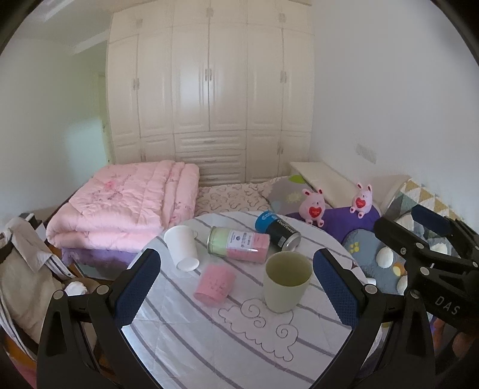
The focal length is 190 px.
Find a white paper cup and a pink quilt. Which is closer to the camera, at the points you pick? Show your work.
White paper cup: at (182, 247), depth ≈ 36.3 cm
Pink quilt: at (125, 200), depth ≈ 93.6 cm
Compare the depths: 36.3 < 93.6
Answer: white paper cup
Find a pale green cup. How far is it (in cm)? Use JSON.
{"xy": [286, 280], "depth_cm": 30.0}
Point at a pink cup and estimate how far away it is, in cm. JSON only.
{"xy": [214, 283], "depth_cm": 29.0}
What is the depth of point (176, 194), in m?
1.140
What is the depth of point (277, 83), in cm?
166.1
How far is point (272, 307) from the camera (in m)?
0.277
